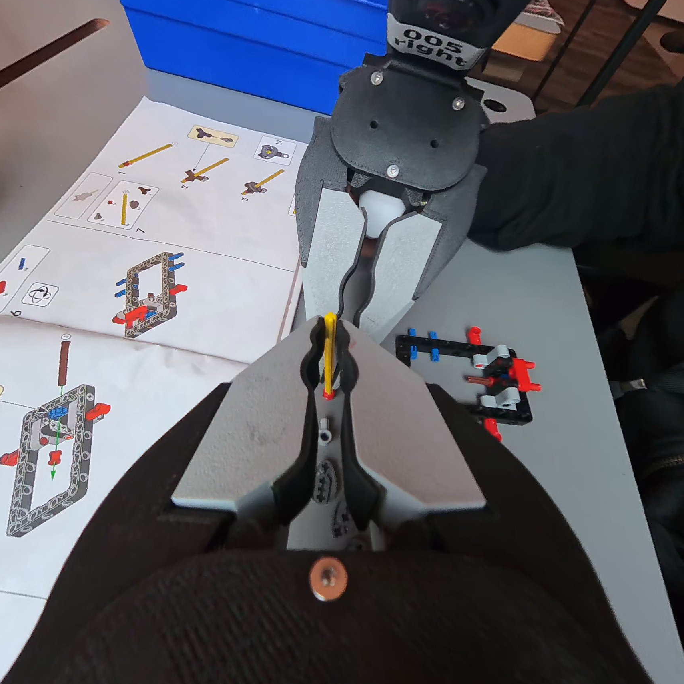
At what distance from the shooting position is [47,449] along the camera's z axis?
15.5cm

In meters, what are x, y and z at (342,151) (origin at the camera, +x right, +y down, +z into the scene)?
(0.000, -0.091, 0.159)

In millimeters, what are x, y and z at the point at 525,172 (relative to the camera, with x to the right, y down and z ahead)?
(152, -139, 278)

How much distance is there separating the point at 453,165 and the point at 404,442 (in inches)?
5.59

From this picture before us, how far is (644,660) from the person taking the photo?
0.163m

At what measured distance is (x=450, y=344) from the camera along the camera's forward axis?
9.27 inches

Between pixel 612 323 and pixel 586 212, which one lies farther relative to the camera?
pixel 612 323

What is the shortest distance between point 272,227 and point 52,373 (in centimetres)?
18.0

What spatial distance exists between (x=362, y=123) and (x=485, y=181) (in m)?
0.164

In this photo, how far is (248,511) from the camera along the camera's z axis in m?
0.062

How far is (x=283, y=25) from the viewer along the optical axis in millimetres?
318

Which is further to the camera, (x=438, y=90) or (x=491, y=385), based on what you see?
(x=491, y=385)

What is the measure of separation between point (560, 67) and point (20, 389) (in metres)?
3.847

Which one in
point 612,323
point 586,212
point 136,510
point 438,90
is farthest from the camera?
point 612,323

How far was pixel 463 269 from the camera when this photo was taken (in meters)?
0.293

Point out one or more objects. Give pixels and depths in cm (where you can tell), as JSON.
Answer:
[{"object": "blue plastic bin", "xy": [255, 31], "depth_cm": 32.6}, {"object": "dark sleeve", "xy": [596, 169], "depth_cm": 28.4}, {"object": "thin yellow axle rod", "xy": [329, 360]}]

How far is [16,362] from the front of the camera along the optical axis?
6.58 inches

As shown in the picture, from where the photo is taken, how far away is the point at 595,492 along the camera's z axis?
0.676 ft
